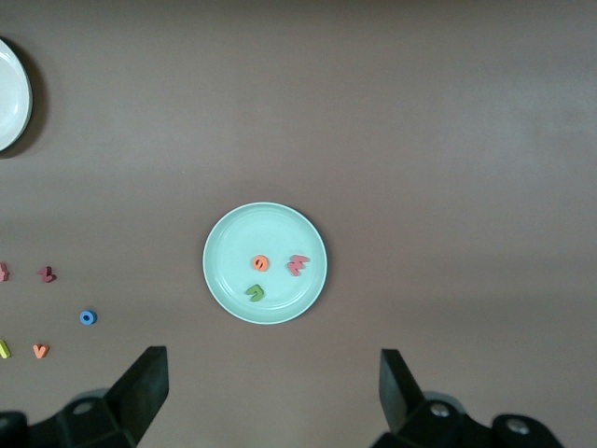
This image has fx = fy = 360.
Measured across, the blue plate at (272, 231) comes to 19.7 centimeters.
